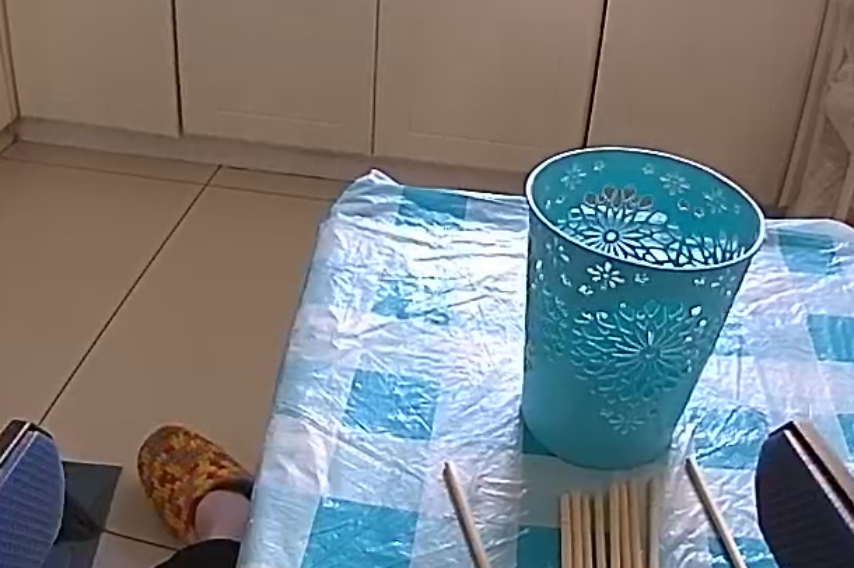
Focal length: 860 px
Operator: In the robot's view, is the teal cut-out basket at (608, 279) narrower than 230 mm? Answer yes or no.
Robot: Yes
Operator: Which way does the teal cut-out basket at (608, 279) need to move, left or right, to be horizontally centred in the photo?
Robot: Left
